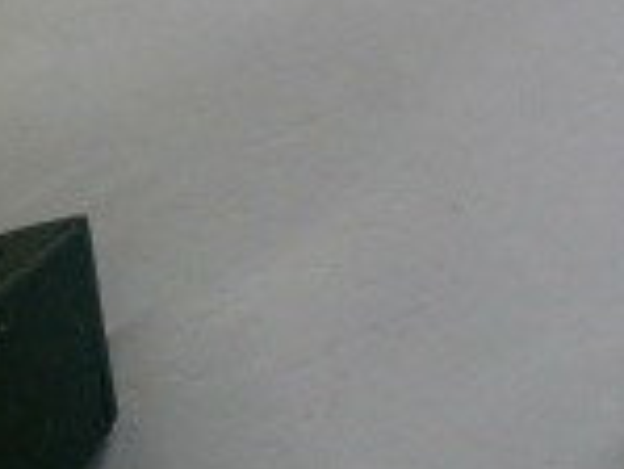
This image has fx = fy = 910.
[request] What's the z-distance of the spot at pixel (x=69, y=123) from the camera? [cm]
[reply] Maybe 12.2cm.
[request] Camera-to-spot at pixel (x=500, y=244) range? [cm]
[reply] The camera is 10.6cm from the spot at pixel (x=500, y=244).
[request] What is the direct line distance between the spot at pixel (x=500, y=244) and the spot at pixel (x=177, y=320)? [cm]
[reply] approx 3.8cm
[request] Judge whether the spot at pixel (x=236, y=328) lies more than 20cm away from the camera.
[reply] nope
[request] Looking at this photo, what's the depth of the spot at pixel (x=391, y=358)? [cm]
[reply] Looks like 10.1cm.
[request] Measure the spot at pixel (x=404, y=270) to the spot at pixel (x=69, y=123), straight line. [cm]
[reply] Straight line: 4.7cm.
